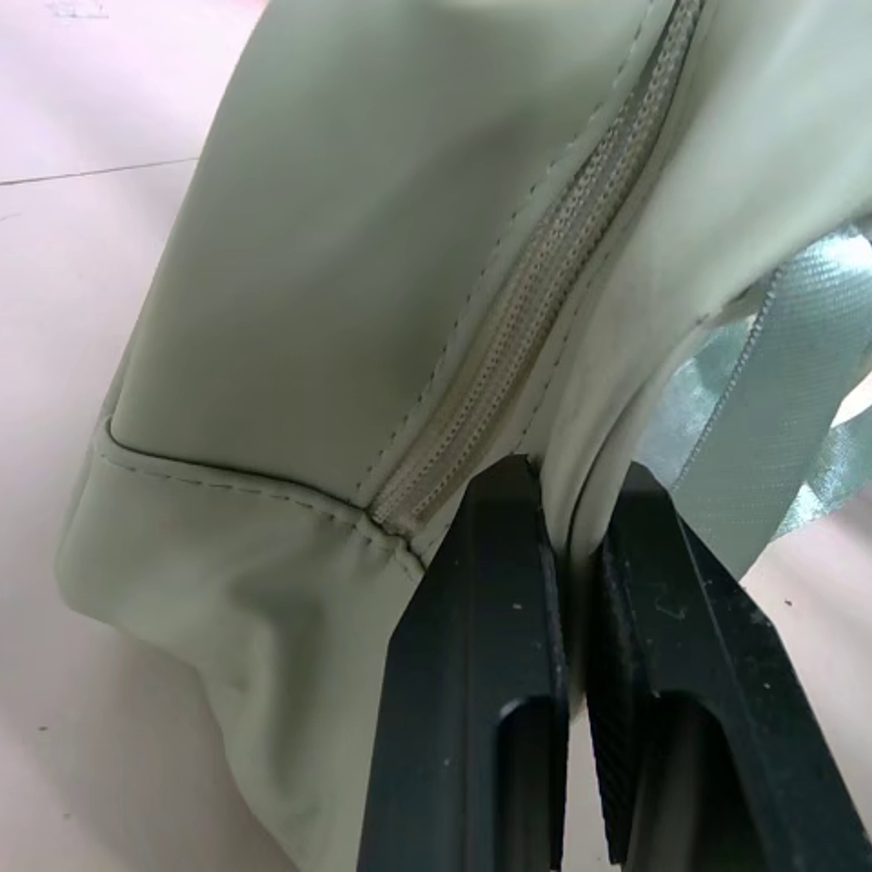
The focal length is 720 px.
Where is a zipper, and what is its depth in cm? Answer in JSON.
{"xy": [444, 455], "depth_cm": 10.3}
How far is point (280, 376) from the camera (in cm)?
10.1
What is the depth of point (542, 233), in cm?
9.0
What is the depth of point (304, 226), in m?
0.091
